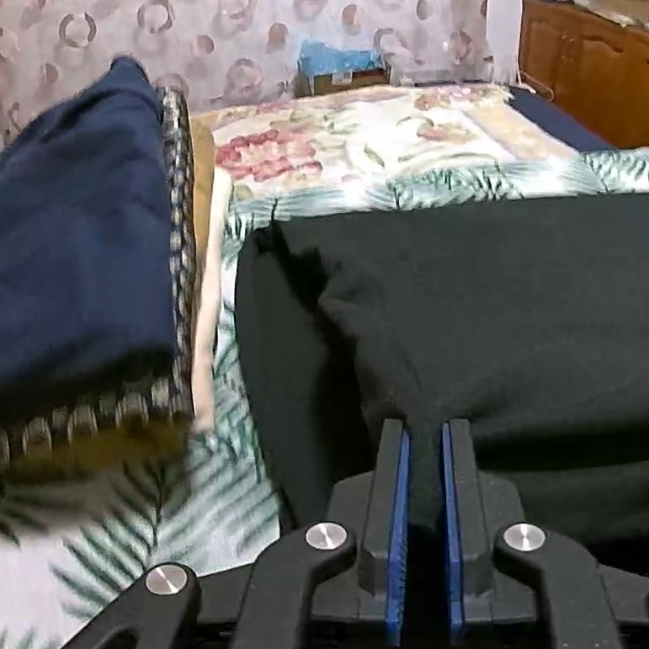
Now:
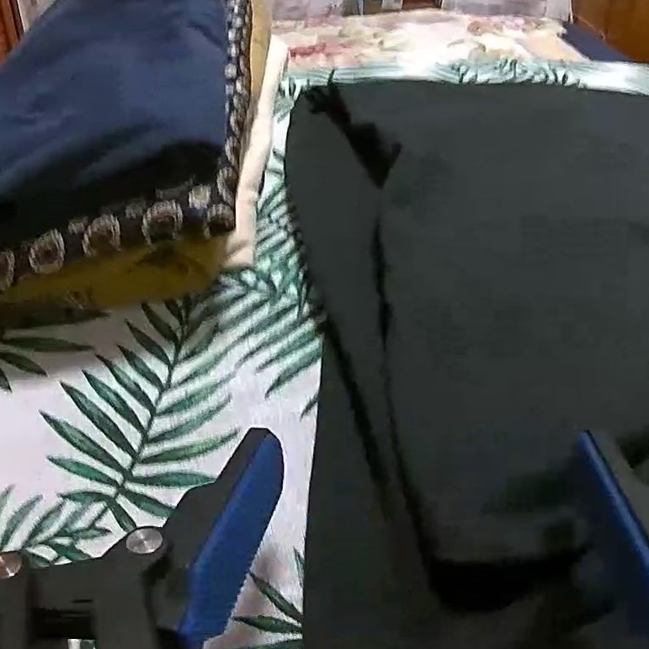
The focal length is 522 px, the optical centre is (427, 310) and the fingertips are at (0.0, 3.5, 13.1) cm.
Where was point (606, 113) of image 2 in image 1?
[542, 219]
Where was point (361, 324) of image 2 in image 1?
[306, 486]
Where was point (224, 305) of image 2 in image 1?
[193, 468]
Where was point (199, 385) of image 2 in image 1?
[181, 545]
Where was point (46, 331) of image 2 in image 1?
[43, 489]
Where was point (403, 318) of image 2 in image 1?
[346, 474]
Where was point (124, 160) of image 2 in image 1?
[90, 363]
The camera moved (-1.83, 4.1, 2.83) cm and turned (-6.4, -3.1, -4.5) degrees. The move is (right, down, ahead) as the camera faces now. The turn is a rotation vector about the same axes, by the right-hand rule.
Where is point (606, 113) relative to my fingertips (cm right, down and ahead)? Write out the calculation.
In image 1: (542, 219)
Lens distortion: too large to triangulate
Depth by eye: about 29.8 cm
Right of the camera: about 11.2 cm
Down from the camera: about -12.4 cm
From the fingertips = (right, down, depth) - fingertips = (11.2, -12.4, 29.8) - (0.0, 3.5, 13.1) = (11.2, -15.9, 16.7) cm
Would closing now pinch that exact spot? no
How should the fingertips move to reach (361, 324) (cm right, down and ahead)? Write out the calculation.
In image 1: (306, 486)
Lens distortion: too large to triangulate
Depth by eye: about 17.7 cm
Right of the camera = (x - centre x) * depth / focal length = (361 - 427) * 17.7 / 522 = -2.2 cm
Down from the camera = (y - centre y) * depth / focal length = (324 - 310) * 17.7 / 522 = 0.5 cm
From the fingertips = (right, down, depth) - fingertips = (-2.2, 0.5, 17.7) - (0.0, 3.5, 13.1) = (-2.2, -3.0, 4.6) cm
Would closing now pinch that exact spot? no
